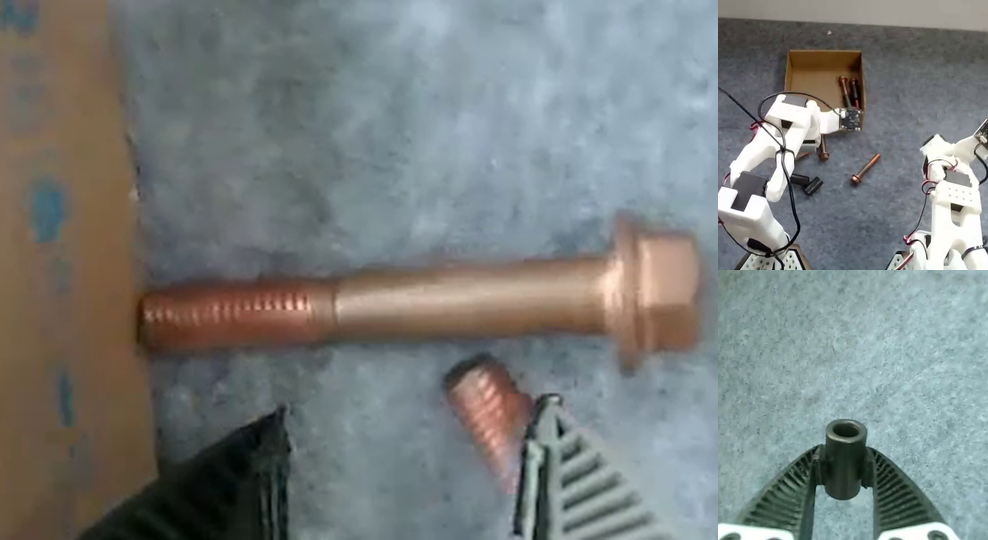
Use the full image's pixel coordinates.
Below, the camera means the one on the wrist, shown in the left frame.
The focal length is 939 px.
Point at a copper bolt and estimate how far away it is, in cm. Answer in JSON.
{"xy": [422, 302], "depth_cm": 12.3}
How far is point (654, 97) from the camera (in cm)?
11.6
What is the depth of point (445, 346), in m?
0.133
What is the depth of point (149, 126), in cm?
13.0
